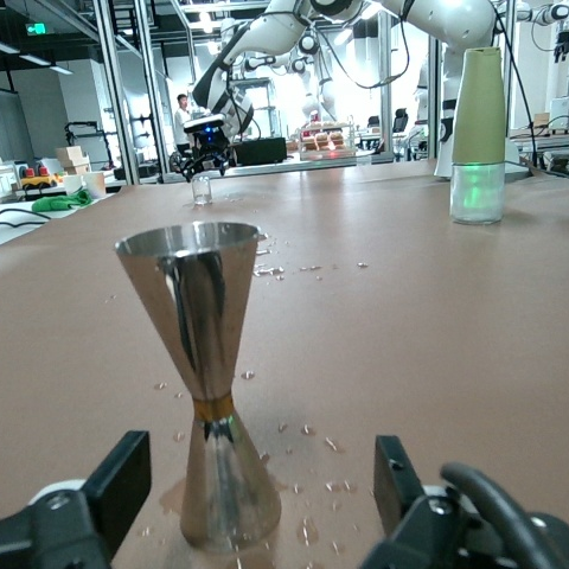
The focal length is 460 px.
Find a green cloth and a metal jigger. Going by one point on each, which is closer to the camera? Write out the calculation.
Green cloth: at (51, 200), depth ≈ 137.5 cm
Metal jigger: at (190, 272), depth ≈ 13.2 cm
Compare the depths: 13.2 < 137.5
Closer: metal jigger
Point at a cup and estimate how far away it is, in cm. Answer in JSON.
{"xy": [200, 183], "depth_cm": 114.6}
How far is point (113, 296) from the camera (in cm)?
48.3
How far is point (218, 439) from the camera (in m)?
0.17
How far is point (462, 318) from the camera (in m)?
0.35
